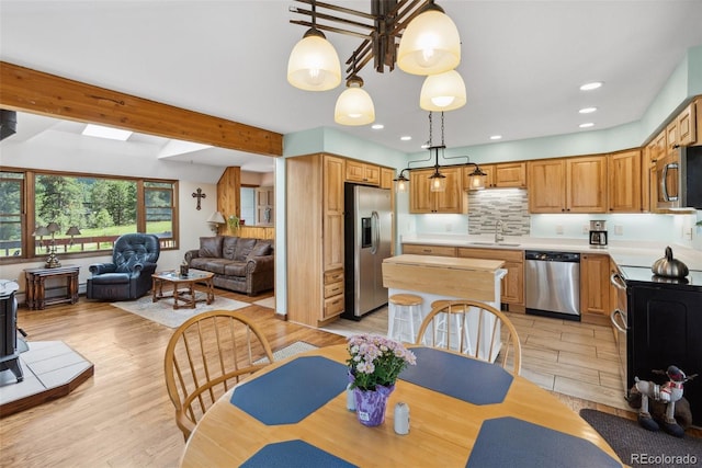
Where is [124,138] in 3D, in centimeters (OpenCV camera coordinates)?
(-419, -176, 621)

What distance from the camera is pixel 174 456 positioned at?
1978mm

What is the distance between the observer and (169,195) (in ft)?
24.5

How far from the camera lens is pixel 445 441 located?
97cm

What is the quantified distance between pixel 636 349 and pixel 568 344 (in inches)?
51.0

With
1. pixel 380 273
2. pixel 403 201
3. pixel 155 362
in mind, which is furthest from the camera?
pixel 403 201

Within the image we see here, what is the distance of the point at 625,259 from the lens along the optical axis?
3400 mm

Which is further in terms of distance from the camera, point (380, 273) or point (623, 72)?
point (380, 273)

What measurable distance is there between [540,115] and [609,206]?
169 centimetres

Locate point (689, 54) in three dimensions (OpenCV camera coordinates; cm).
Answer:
(230, -122, 228)

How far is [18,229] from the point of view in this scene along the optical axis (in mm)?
5461

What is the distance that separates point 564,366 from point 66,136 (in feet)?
25.5

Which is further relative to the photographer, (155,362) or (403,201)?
(403,201)

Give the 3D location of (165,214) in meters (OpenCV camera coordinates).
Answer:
(-4.10, -0.44, 7.40)

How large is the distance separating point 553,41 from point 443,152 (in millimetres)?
3496

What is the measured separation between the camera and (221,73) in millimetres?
2627

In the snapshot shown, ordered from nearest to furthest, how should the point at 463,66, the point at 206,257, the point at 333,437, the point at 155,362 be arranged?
1. the point at 333,437
2. the point at 463,66
3. the point at 155,362
4. the point at 206,257

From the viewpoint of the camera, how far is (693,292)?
2.21m

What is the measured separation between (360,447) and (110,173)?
24.2ft

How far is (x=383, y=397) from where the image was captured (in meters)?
1.04

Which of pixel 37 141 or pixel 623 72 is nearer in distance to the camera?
pixel 623 72

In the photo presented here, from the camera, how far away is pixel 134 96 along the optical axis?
9.91ft

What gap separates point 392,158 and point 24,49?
4430 mm
